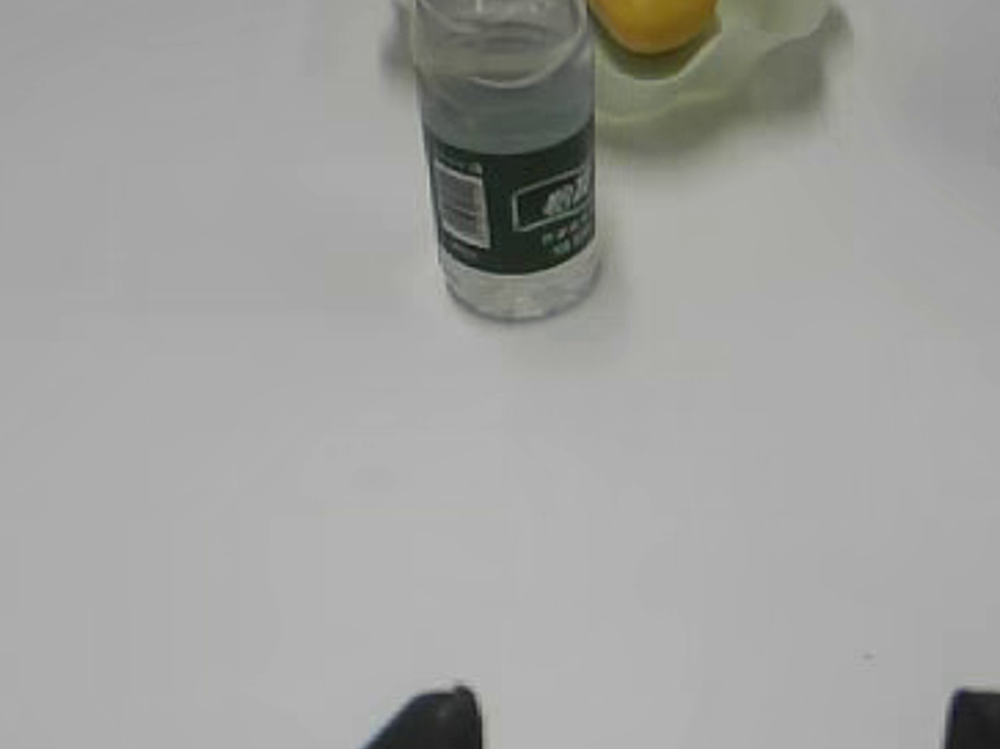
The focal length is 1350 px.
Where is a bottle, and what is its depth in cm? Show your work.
Pixel: (502, 34)
Opposite edges: (418, 75), (590, 52)
Size in the image = √((590 - 418)² + (75 - 52)²) = 174 px
Real size ≈ 5.4 cm
Distance = focal length · real size / size in the image = 1350 · 5.4 / 174 = 41.9 cm
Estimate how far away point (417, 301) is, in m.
0.495
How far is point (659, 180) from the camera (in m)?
0.546
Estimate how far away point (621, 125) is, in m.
0.570
